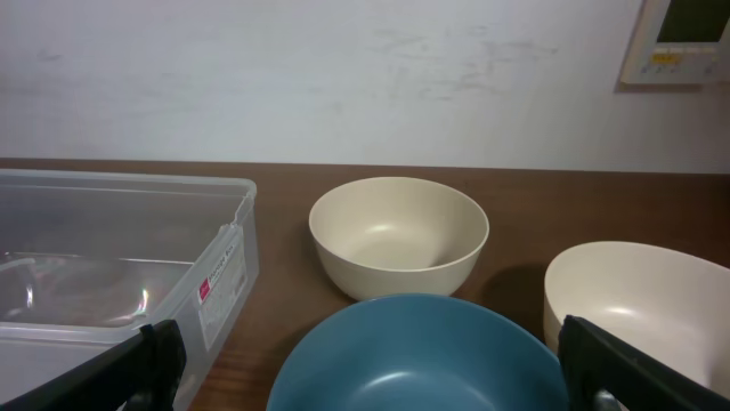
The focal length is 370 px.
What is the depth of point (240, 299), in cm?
33.1
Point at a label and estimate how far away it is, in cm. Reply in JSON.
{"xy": [219, 290], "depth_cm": 28.5}
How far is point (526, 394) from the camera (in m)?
0.227
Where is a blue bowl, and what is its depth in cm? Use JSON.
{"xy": [412, 352], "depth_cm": 26.4}
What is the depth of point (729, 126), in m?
0.572
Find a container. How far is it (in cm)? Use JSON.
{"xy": [130, 251], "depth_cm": 40.1}
